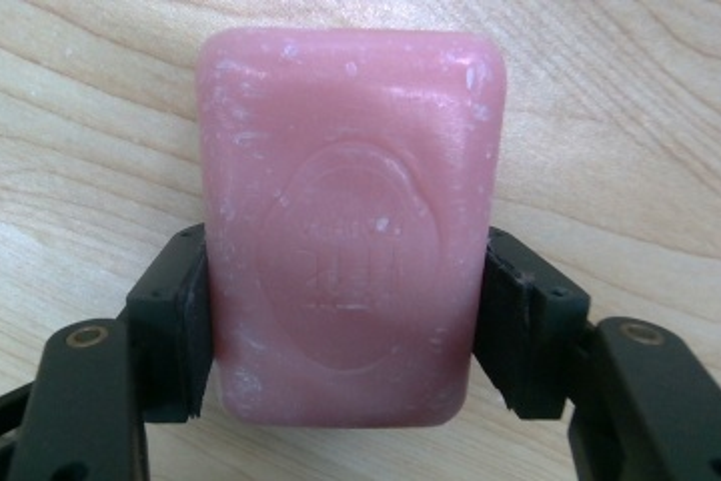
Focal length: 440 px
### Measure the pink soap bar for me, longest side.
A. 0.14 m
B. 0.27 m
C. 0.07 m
C. 0.07 m

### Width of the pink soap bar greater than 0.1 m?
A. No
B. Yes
A. No

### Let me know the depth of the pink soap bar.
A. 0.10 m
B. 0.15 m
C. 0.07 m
C. 0.07 m

